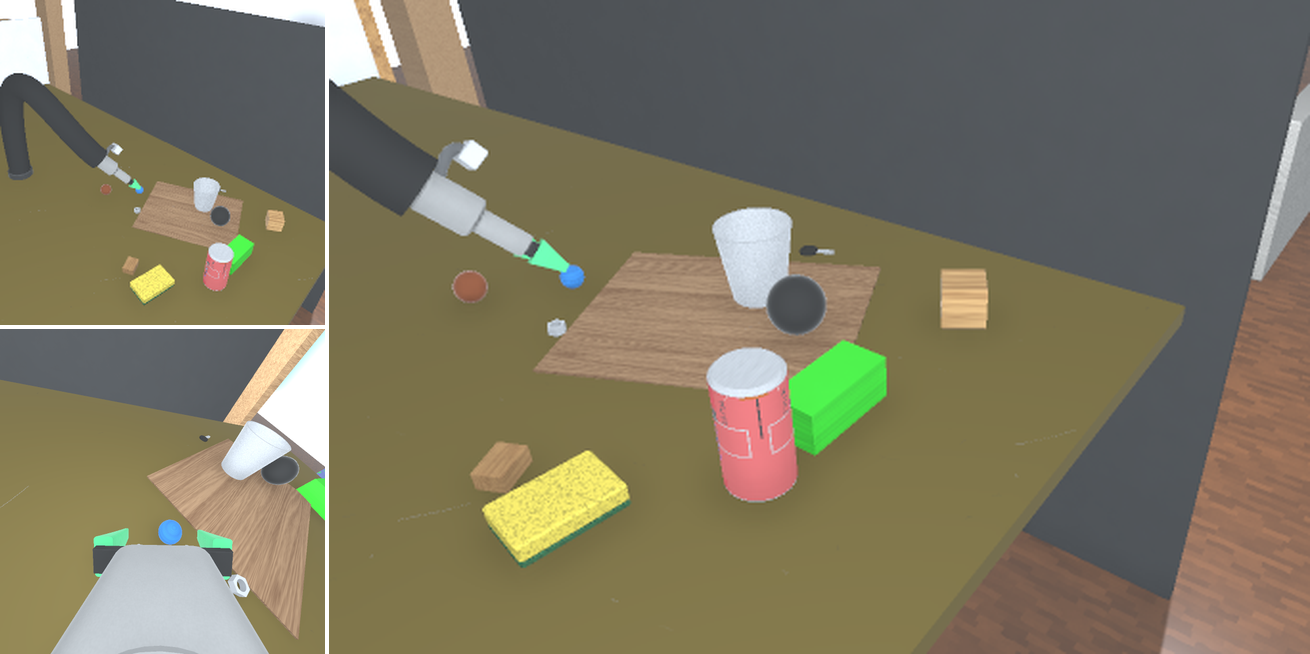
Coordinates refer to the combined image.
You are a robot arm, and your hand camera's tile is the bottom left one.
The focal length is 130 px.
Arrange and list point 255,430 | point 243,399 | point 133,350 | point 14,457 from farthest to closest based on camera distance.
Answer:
point 243,399 > point 133,350 > point 255,430 > point 14,457

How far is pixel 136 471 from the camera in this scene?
8.82 inches

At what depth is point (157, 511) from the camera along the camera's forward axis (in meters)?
0.191

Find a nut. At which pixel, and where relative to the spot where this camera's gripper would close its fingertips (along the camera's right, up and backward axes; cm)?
(241, 584), offset (9.7, -6.8, -1.8)

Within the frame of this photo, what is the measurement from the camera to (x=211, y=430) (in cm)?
41.8

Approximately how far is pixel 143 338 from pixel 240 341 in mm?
393

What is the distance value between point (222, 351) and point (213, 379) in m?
0.090

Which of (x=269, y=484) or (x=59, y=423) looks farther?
(x=269, y=484)

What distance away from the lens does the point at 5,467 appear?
16.3cm

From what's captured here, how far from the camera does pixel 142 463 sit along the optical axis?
0.786ft

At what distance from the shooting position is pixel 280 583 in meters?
0.179

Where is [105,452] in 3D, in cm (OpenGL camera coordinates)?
(-9.8, 6.6, -22.7)

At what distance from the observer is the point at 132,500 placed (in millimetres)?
189

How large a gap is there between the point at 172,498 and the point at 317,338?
2349 millimetres

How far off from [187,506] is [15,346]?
66.9 cm

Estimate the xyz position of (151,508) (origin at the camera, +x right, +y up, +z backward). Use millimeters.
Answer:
(-16, -24, -191)

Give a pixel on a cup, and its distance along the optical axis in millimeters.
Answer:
(254,450), 235 millimeters

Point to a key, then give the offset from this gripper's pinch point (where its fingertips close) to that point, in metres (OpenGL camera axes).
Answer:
(204, 438), offset (0.116, 0.193, -0.222)

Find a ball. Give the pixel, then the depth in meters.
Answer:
[170,532], 0.148 meters

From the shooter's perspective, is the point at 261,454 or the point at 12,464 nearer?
the point at 12,464

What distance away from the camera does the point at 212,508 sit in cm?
22.3
